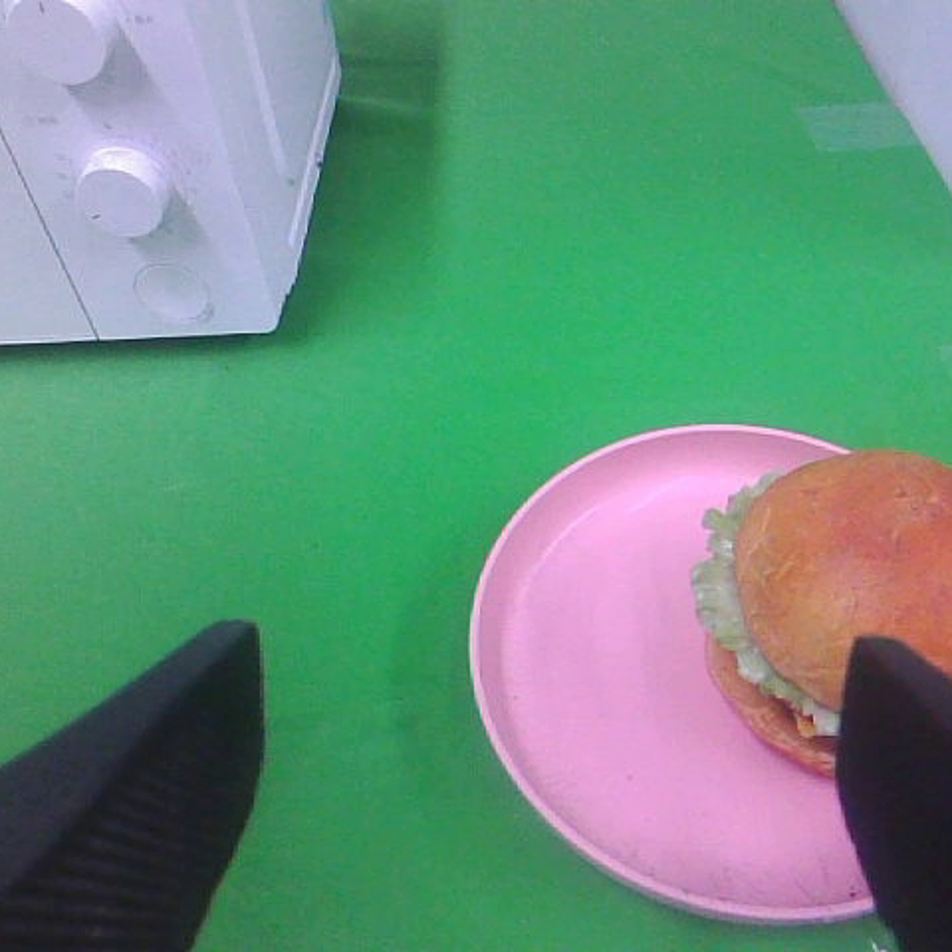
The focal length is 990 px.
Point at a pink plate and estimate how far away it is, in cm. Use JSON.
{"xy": [599, 675], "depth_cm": 39.4}
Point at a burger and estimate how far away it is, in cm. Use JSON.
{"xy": [879, 584], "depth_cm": 31.2}
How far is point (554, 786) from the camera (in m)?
0.36
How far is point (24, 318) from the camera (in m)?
0.50
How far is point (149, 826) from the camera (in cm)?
8.6
